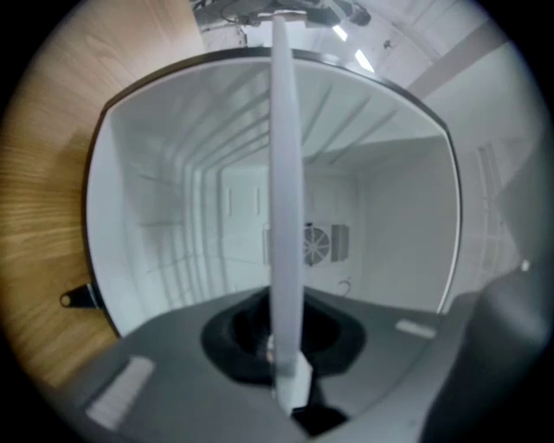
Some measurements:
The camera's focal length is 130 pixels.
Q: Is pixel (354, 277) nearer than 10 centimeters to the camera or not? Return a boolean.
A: False
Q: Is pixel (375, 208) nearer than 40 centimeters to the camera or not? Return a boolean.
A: True
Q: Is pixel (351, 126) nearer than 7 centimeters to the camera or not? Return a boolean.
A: False
